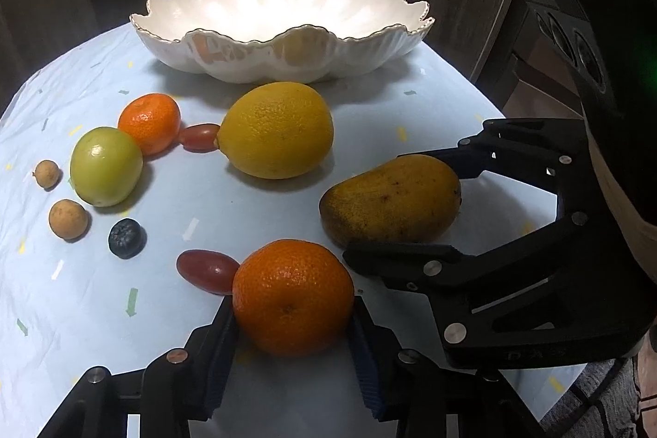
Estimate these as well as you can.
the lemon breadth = 2.4 in
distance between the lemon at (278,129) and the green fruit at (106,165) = 3.8 in
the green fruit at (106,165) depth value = 5.1 in
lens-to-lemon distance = 5.1 in
